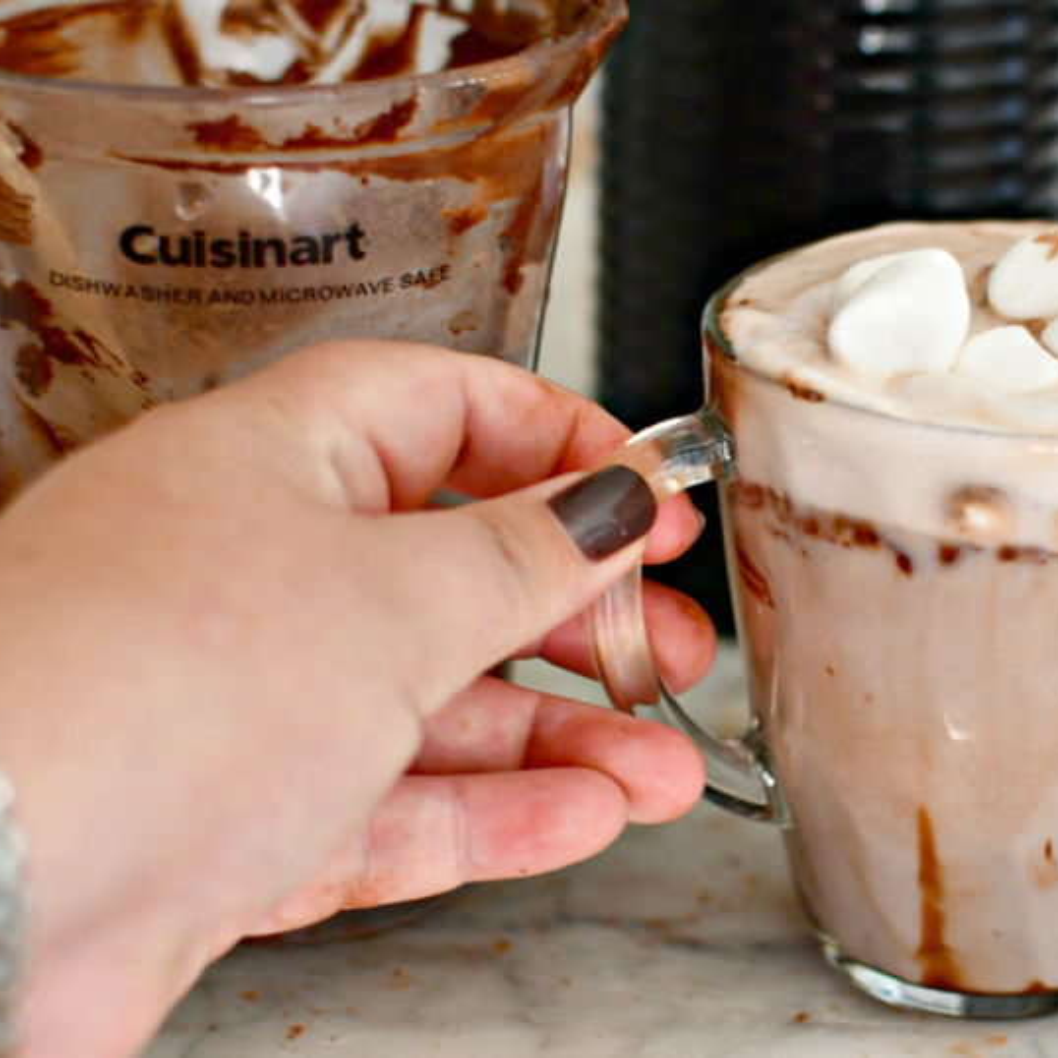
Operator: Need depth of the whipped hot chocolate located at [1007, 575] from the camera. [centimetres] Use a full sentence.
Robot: The range from the camera to the whipped hot chocolate located at [1007, 575] is 35.2 centimetres.
